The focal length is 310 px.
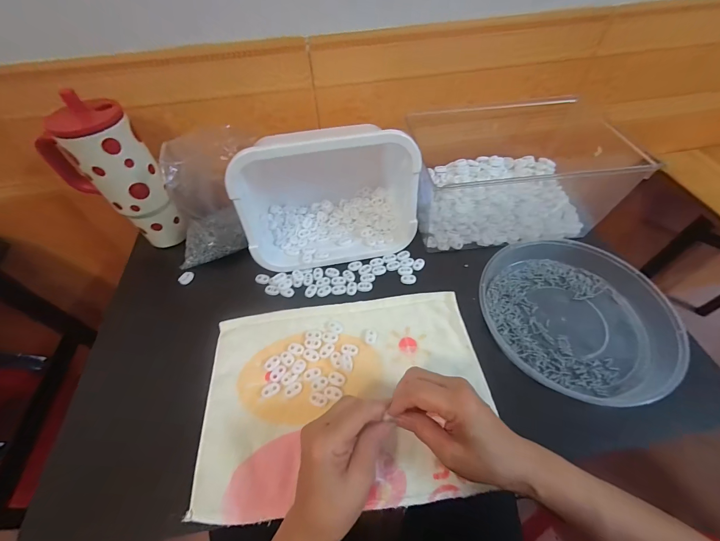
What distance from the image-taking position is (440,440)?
0.265 meters

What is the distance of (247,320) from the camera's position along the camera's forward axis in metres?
0.435

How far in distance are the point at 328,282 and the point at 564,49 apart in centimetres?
52.6

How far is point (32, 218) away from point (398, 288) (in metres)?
0.872

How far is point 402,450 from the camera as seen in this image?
334 millimetres

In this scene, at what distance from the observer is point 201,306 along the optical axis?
63.8 centimetres

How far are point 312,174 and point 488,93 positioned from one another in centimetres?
32.7

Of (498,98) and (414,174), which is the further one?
(498,98)

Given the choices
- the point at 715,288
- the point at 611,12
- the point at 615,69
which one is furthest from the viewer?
the point at 715,288

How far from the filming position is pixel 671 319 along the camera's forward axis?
385 mm

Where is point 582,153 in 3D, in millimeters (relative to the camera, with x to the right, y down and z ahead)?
(414, -217, 567)

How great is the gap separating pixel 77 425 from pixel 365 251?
51.4 centimetres

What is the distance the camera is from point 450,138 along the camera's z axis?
625 mm

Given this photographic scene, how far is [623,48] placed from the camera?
488 millimetres

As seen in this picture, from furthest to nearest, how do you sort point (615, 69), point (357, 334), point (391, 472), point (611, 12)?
1. point (615, 69)
2. point (611, 12)
3. point (357, 334)
4. point (391, 472)

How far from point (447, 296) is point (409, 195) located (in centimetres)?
15.8

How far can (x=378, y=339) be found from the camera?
40.7 centimetres

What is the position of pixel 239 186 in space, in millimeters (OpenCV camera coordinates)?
(-152, -107, 388)

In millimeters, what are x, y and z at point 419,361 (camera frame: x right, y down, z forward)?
(76, 116, 391)

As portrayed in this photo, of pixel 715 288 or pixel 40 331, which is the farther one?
pixel 715 288

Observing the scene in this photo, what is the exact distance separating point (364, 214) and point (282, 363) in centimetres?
27.9

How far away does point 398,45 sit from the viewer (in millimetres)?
465

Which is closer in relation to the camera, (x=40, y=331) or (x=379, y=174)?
(x=379, y=174)
